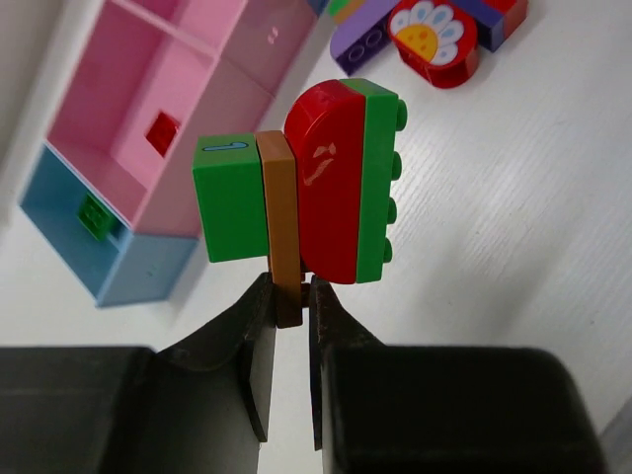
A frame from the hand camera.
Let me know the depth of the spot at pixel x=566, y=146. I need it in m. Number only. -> 0.239
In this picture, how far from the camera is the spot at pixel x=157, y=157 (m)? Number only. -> 0.399
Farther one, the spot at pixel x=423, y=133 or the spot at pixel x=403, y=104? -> spot at pixel x=423, y=133
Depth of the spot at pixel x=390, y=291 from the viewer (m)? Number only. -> 0.284
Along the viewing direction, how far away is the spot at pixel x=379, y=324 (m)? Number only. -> 0.287
